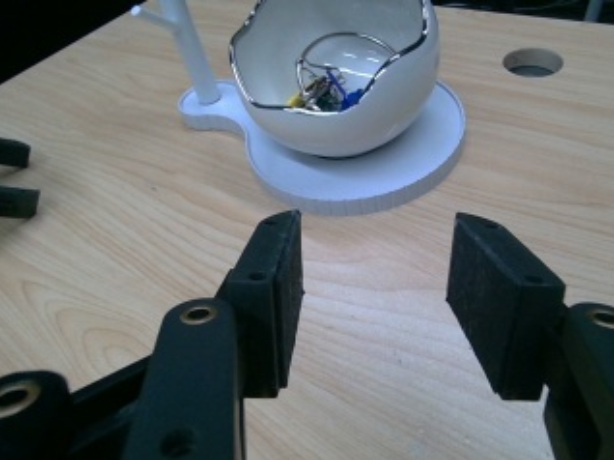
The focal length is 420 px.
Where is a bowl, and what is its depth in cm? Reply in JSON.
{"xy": [333, 58], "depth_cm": 31.7}
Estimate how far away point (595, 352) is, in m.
0.061
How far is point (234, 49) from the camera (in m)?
0.275
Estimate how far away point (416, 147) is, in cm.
29.5
